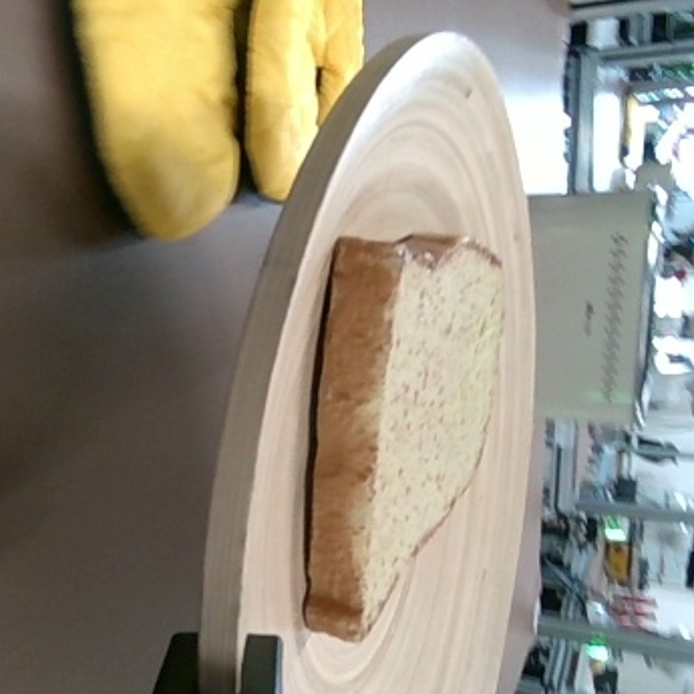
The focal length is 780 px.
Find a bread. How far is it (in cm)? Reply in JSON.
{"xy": [407, 409], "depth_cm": 21.5}
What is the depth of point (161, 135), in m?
0.290
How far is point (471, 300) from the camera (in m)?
0.248
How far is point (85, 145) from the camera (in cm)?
27.7
